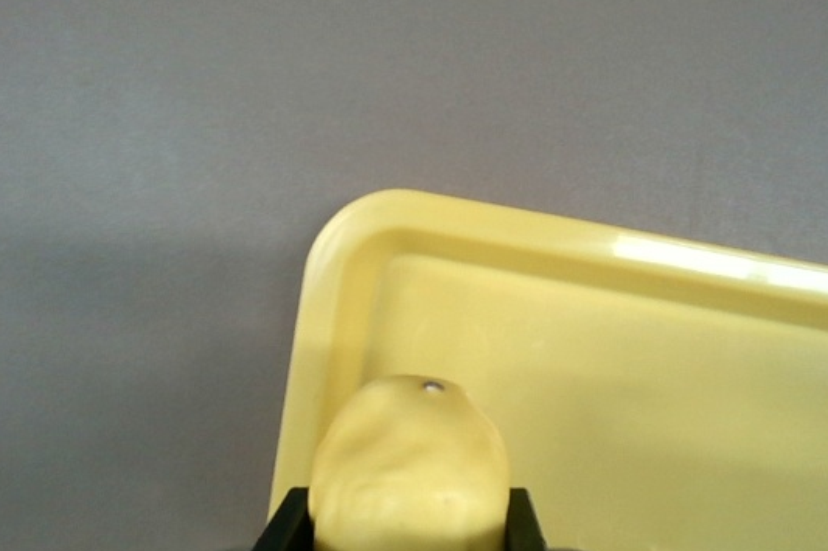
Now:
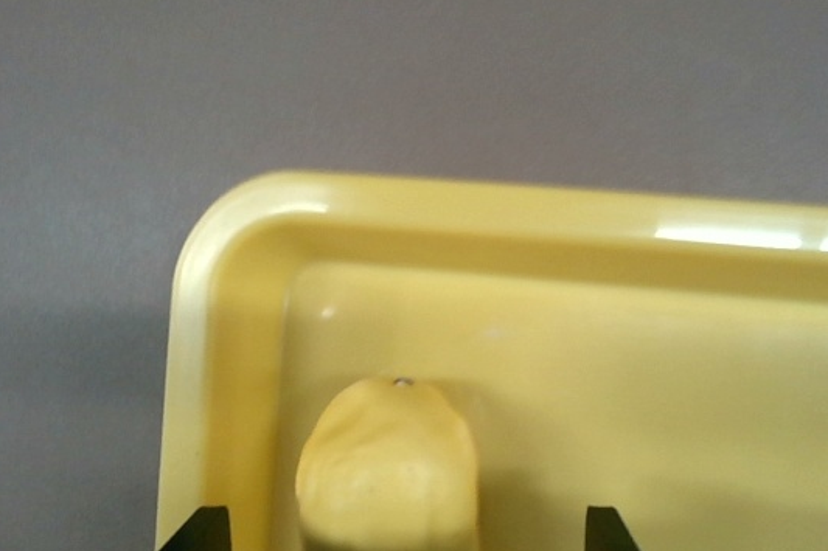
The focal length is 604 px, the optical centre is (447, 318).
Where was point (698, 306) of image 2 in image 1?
[690, 311]
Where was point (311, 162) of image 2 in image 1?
[404, 176]
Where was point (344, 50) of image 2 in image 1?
[437, 89]
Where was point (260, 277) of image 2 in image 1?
[363, 266]
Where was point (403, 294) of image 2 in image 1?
[471, 285]
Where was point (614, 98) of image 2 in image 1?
[644, 150]
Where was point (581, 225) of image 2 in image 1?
[619, 253]
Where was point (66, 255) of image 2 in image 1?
[192, 233]
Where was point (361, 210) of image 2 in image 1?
[454, 225]
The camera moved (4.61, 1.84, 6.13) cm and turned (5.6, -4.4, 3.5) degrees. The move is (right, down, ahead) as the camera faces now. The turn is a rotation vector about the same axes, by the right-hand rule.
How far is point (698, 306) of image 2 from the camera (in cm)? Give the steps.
Same point in image 1: (690, 311)
Lens distortion: small
With the camera's turn undone = (690, 311) rotated by (-5.6, 4.4, -3.5) degrees = (747, 354)
Parallax in x = 747 − 698 = 49 px
Pixels from centre = 747 − 447 = 300 px
Depth = (focal length × move right − pixels from centre × move ahead) ÷ parallax = (604 × 4.61 − 300 × 6.13) ÷ 49 = (2784.44 − 1839) ÷ 49 = 945.44 ÷ 49 = 19.3 cm
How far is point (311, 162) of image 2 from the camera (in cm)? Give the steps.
Same point in image 1: (404, 176)
Lens distortion: small
With the camera's turn undone = (404, 176) rotated by (-5.6, 4.4, -3.5) degrees = (444, 239)
Parallax in x = 444 − 311 = 133 px
Pixels from centre = 444 − 447 = -3 px
Depth = (focal length × move right − pixels from centre × move ahead) ÷ parallax = (604 × 4.61 − (-3) × 6.13) ÷ 133 = (2784.44 − (-18.39)) ÷ 133 = 2802.83 ÷ 133 = 21.1 cm
